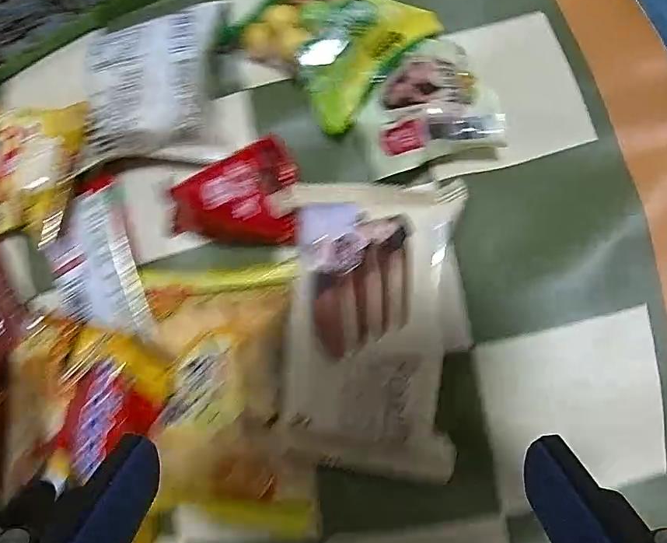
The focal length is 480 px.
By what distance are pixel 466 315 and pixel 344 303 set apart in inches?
2.16

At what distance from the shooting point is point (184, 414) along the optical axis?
0.692ft

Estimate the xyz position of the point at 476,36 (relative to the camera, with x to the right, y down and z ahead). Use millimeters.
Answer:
(73, -122, 220)

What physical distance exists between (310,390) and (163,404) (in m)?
0.070

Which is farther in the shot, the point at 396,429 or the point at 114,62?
the point at 114,62

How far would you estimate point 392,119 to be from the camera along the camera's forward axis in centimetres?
22.0

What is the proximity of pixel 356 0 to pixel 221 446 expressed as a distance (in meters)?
0.233

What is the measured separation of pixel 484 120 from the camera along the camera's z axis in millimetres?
214

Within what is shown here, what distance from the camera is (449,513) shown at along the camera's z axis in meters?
0.193

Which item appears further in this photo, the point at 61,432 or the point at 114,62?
the point at 114,62

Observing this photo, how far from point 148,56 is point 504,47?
19.4cm

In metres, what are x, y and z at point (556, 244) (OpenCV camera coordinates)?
(0.103, -0.014, 0.206)

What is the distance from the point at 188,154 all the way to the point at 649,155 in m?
0.239

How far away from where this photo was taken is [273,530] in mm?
206

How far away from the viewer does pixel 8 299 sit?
263mm

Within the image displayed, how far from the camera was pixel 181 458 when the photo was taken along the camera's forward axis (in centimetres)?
20.8

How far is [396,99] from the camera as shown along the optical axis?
21.9 centimetres

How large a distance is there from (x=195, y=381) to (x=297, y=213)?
0.092m

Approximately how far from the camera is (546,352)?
0.198 m

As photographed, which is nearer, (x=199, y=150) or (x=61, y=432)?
(x=61, y=432)

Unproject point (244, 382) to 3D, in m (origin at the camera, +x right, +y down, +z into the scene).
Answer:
(-0.041, 0.050, 0.214)
